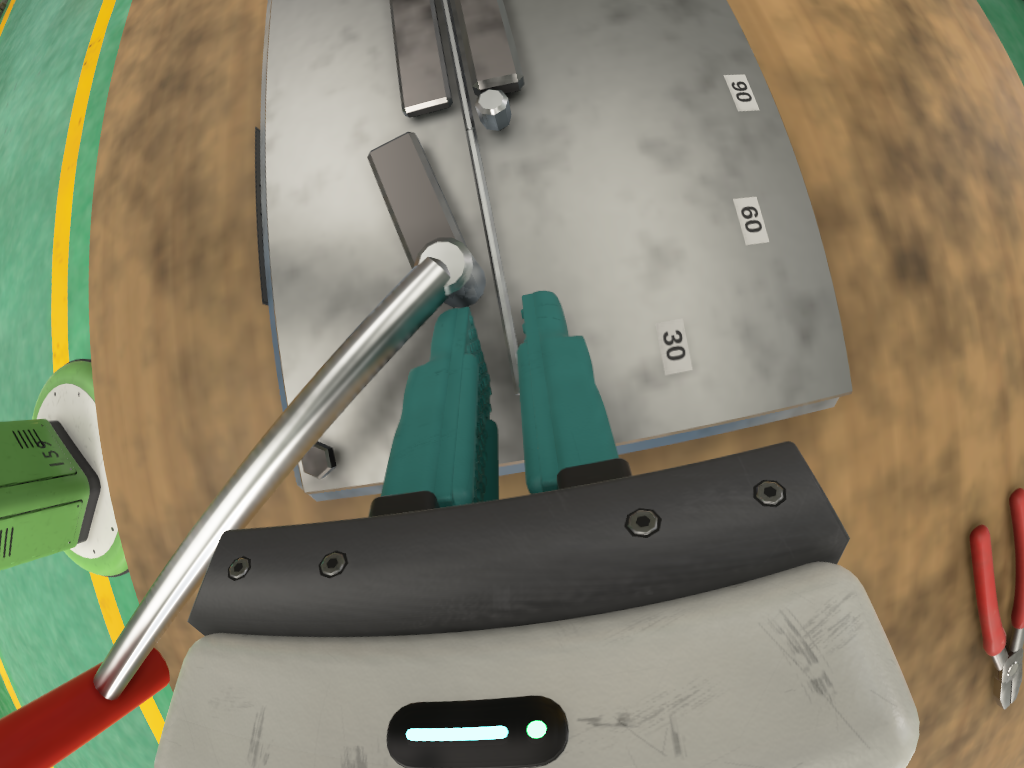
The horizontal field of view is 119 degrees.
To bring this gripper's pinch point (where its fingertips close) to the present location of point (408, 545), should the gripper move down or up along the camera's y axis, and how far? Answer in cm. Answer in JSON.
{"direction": "down", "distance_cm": 3.6}

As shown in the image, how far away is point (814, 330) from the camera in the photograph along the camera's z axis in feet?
0.516

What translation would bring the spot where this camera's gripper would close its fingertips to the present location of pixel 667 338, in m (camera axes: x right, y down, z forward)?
(0.055, -0.002, 0.010)

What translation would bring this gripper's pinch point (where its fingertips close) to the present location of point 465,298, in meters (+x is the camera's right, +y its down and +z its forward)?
(-0.013, -0.013, 0.002)

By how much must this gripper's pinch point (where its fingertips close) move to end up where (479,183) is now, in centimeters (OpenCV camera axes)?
(-0.9, -5.7, 1.3)

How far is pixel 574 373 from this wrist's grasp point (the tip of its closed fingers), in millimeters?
51

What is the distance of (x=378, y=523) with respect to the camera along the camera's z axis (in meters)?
0.069

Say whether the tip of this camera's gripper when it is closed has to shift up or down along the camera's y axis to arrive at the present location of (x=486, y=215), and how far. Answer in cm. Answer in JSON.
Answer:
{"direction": "up", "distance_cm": 4.5}

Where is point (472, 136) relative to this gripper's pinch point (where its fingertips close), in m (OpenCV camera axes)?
(-0.012, -0.077, 0.013)

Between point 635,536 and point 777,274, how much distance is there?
0.142 m

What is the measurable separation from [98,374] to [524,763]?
0.340 meters

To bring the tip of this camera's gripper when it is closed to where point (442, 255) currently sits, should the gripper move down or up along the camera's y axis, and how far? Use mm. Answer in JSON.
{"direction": "up", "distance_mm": 24}

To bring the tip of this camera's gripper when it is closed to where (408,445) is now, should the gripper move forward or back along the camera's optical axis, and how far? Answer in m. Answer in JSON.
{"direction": "back", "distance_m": 0.055}

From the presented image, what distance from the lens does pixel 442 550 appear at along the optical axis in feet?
0.207

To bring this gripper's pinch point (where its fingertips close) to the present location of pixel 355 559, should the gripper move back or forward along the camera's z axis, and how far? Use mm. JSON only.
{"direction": "back", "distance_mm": 89}

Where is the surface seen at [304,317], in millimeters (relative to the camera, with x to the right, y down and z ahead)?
(-79, -25, 176)

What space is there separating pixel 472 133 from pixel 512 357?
0.085 meters

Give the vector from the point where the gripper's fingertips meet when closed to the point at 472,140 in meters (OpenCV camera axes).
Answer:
(-0.012, -0.076, 0.013)

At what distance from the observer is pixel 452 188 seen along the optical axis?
0.171m

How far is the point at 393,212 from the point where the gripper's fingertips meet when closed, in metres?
0.062
